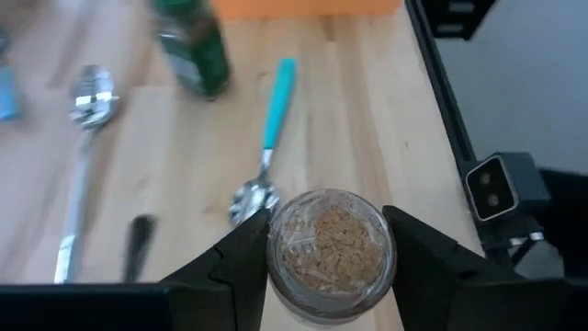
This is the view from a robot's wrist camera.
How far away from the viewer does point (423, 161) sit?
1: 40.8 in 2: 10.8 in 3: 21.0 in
2: 10.8 in
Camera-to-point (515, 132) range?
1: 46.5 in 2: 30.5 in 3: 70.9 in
1: 46.5 in
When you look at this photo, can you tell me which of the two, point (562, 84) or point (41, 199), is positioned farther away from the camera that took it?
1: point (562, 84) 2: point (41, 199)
1: point (562, 84)
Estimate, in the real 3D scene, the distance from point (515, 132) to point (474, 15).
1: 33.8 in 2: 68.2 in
1: 33.8 in
